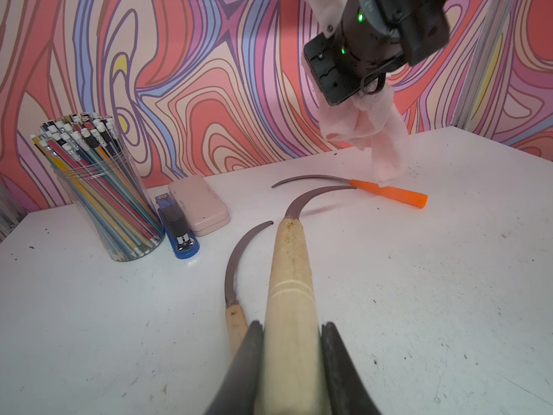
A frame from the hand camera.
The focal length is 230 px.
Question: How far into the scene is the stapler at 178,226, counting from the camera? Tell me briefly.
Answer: Somewhere near 34.5 cm.

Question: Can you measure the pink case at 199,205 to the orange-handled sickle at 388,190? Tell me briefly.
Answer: 35.2 cm or so.

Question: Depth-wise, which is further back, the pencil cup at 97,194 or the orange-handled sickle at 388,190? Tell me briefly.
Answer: The orange-handled sickle, by depth.

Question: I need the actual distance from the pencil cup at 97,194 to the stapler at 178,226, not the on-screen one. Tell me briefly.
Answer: About 10.3 cm, straight-line.

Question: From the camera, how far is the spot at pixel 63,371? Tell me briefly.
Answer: It's about 25.9 cm away.

